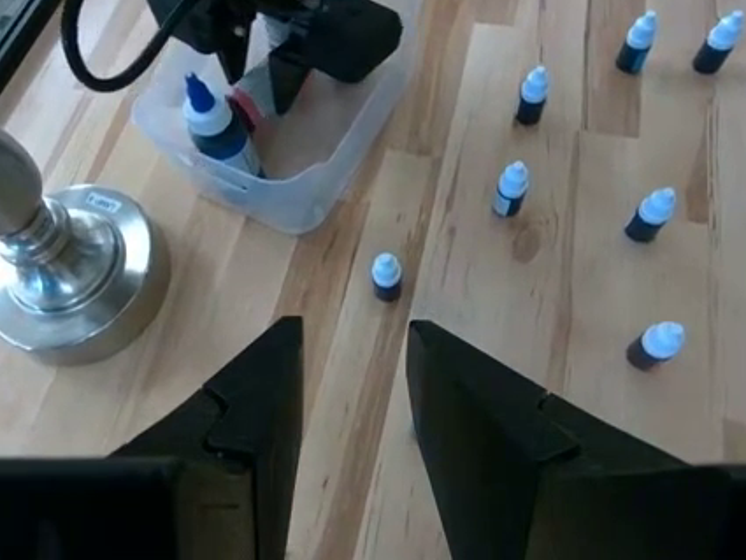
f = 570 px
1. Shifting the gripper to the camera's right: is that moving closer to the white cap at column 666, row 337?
yes
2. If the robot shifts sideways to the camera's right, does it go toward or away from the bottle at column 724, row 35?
toward
